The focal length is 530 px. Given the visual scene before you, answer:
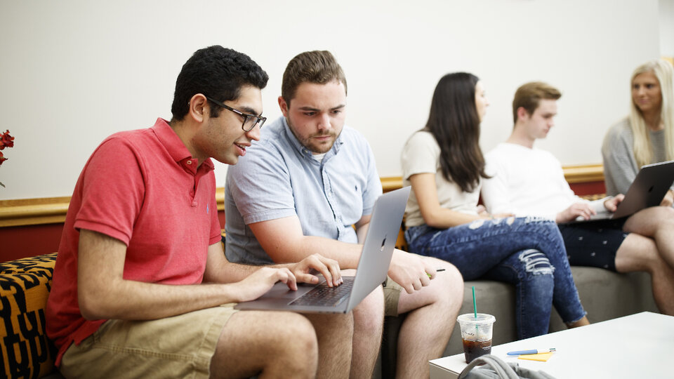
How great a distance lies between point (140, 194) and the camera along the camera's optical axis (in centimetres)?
112

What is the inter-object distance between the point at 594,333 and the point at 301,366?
0.83m

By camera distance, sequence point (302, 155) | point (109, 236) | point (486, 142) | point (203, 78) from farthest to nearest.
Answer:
point (486, 142)
point (302, 155)
point (203, 78)
point (109, 236)

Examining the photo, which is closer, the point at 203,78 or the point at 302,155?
the point at 203,78

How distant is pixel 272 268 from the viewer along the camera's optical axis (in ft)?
4.07

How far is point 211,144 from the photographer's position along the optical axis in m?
1.27

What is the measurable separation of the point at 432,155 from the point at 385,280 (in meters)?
0.92

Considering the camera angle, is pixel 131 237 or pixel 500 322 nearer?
pixel 131 237

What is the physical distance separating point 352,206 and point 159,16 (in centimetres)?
112

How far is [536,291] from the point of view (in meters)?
1.86

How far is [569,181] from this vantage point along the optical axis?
3262mm

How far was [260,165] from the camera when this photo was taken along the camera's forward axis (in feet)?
5.12

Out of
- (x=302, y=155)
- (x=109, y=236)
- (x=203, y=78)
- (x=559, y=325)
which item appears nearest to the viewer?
(x=109, y=236)

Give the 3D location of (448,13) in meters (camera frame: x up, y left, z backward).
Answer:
(0.96, -0.61, -2.89)

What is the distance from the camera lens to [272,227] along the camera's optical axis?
1.50 m

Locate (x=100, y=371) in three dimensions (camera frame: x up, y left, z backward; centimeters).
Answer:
(-39, 50, -112)

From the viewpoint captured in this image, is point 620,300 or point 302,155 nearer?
point 302,155

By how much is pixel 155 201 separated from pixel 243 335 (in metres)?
0.35

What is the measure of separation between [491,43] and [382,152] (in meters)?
0.99

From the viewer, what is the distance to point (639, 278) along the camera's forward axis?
7.61ft

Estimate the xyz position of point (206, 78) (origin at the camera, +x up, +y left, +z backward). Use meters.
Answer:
(0.26, 0.31, -1.24)

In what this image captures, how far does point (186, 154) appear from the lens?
1.23 m

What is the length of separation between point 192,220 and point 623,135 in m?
2.38
